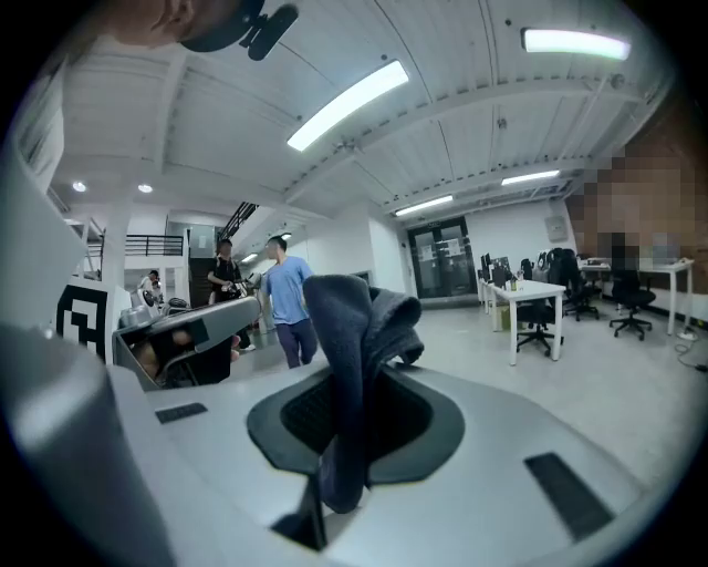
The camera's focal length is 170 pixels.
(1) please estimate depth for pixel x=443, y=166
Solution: 237.6 cm
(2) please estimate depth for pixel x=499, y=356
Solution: 150.6 cm
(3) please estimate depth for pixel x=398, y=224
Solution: 463.6 cm
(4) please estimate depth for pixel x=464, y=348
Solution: 196.6 cm
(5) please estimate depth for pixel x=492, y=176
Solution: 240.0 cm
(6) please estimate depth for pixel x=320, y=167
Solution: 212.1 cm
